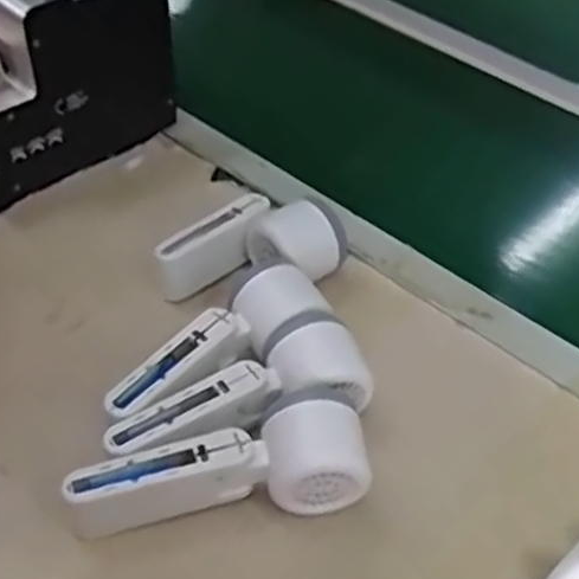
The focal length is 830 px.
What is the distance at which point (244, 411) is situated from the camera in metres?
0.495

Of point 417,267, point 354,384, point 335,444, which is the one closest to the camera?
point 335,444

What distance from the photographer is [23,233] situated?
24.80 inches

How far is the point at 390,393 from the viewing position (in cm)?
54.6

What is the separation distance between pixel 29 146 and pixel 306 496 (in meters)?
0.346

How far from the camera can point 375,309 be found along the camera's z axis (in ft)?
1.981

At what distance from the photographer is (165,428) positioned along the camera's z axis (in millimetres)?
467

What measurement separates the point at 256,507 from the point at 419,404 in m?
0.138

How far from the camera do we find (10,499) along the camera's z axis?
0.459 meters

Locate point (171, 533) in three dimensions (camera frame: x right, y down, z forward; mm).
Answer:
(-66, 136, 455)

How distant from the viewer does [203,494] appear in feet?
1.502

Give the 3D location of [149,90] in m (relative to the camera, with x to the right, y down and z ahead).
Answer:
(-0.112, -0.159, 0.691)

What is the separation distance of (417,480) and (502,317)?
169 mm

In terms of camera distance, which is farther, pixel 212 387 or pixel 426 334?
pixel 426 334

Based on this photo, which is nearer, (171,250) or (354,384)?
(354,384)

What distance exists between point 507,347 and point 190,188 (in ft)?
0.914

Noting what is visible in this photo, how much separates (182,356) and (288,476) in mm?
107

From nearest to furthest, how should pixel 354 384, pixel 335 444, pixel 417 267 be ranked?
pixel 335 444
pixel 354 384
pixel 417 267

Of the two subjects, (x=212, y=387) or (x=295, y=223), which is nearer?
(x=212, y=387)

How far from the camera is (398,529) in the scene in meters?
0.463

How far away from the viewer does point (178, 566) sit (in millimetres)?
438

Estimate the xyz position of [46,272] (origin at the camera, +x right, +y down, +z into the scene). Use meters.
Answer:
(-0.172, -0.010, 0.602)

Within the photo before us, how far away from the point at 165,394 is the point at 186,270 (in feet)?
0.412
